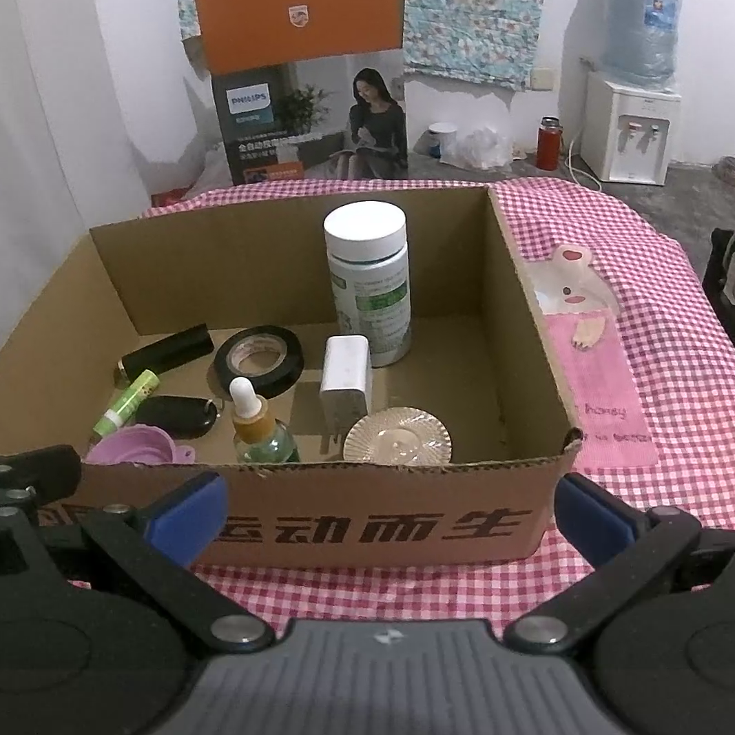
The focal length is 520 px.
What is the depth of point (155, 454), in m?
0.323
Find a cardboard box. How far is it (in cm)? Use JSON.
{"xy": [231, 267], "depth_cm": 38.6}
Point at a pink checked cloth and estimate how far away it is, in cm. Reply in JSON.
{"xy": [720, 466], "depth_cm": 29.4}
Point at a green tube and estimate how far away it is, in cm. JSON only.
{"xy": [124, 407], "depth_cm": 34.8}
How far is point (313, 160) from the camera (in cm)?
121.0
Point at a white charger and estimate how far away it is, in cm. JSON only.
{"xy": [346, 373], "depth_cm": 31.8}
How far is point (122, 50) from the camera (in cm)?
115.6
